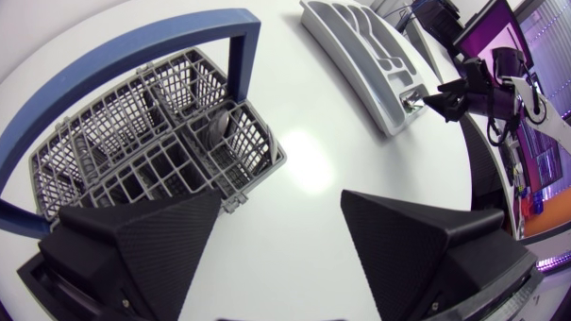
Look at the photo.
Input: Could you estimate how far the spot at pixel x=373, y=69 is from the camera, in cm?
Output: About 41.4cm.
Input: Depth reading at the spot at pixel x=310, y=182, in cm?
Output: About 31.4cm.
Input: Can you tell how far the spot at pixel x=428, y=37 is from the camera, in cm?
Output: About 81.7cm.
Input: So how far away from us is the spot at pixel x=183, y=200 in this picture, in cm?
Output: About 8.1cm.
